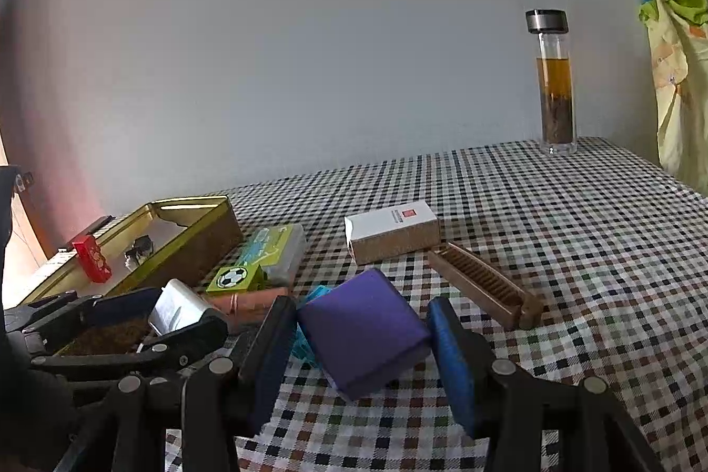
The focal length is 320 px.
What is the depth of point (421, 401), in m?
0.14
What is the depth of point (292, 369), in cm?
17.9
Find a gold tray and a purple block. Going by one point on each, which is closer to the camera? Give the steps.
Gold tray: pixel (211, 233), depth ≈ 31.1 cm
Purple block: pixel (363, 331), depth ≈ 10.7 cm
Compare the depths: 10.7 < 31.1
Closer to the camera: purple block
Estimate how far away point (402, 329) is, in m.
0.10
